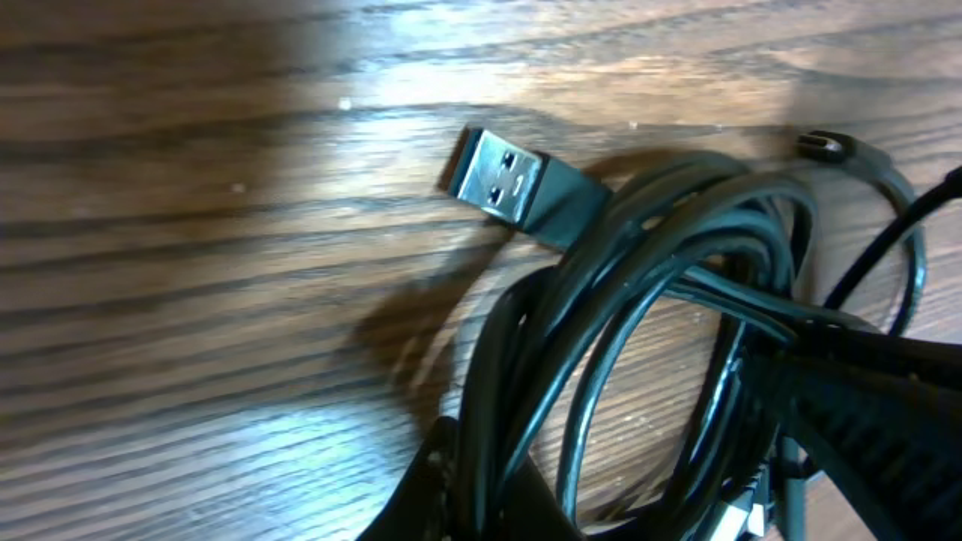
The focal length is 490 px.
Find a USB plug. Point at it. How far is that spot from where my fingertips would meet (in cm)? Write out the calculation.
Where the fingertips would meet: at (478, 444), depth: about 9.5 cm
USB plug: at (513, 181), depth: about 8.6 cm
Ahead = object depth - fingertip depth = 8.6 - 9.5 = -0.9 cm
Right of the fingertips: about 0.6 cm
Down from the fingertips: about -5.0 cm
Distance = sqrt(ahead^2 + right^2 + down^2) = sqrt((-0.9)^2 + 0.6^2 + (-5.0)^2) = 5.1 cm
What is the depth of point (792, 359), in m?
0.13
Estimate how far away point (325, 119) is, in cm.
7.1
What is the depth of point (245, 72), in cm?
6.4
